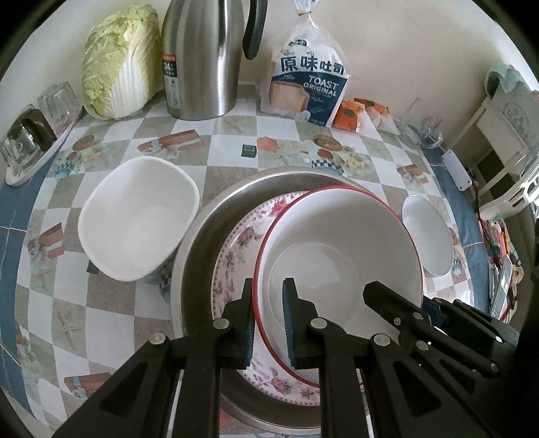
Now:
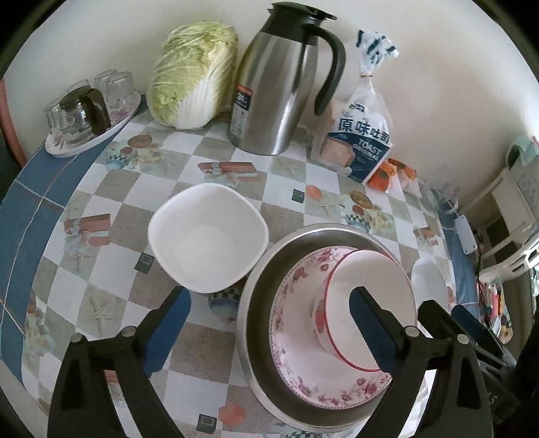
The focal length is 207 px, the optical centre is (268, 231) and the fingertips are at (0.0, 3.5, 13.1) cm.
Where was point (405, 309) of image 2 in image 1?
[402, 254]
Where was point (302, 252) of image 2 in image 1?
[245, 208]
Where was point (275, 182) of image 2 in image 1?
[220, 142]
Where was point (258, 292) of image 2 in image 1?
[193, 268]
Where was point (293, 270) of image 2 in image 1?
[235, 232]
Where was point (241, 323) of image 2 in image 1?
[175, 305]
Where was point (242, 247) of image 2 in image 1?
[184, 219]
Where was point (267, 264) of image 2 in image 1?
[200, 231]
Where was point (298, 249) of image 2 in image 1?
[241, 206]
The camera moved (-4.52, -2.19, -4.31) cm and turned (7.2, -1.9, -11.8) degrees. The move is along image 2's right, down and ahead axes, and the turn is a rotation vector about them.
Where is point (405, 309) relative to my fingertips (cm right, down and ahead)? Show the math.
Same point in image 1: (402, 254)
Lens distortion: too large to triangulate
Depth by eye ≈ 16.9 cm
Right of the camera ≈ 14.2 cm
Down from the camera ≈ 8.1 cm
Offset = (right, down, depth) - fingertips = (14.2, 8.1, 16.9) - (0.0, 3.5, 13.1) = (14.2, 4.6, 3.8) cm
Is that point where the fingertips would close? no
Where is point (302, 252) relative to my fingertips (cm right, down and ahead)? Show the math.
Same point in image 1: (245, 208)
Lens distortion: small
Corrected for the turn = (245, 208) rotated by (-7.2, 1.9, 11.8) degrees = (255, 230)
Disparity in x = 255 - 302 = -47 px
Pixels from centre = 255 - 268 = -13 px
Depth = (focal length × move right - pixels from centre × move ahead) / disparity = (207 × (-4.52) - (-13) × (-4.31)) / (-47) = (-935.64 - 56.03) / (-47) = -991.67 / (-47) = 21.1 cm
Right of the camera = (x - centre x) × depth / focal length = (302 - 268) × 21.1 / 207 = 3.5 cm
Down from the camera = (y - centre y) × depth / focal length = (252 - 231) × 21.1 / 207 = 2.1 cm
Offset = (right, down, depth) - fingertips = (3.5, 2.1, 21.1) - (0.0, 3.5, 13.1) = (3.5, -1.4, 8.0) cm
Is that point where the fingertips would close? no
